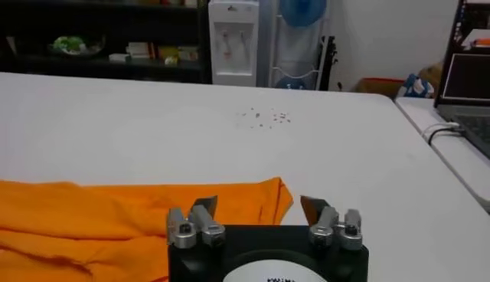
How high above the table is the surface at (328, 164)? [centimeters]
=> It's 0 centimetres up.
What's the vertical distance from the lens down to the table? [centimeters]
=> The camera is at 28 centimetres.
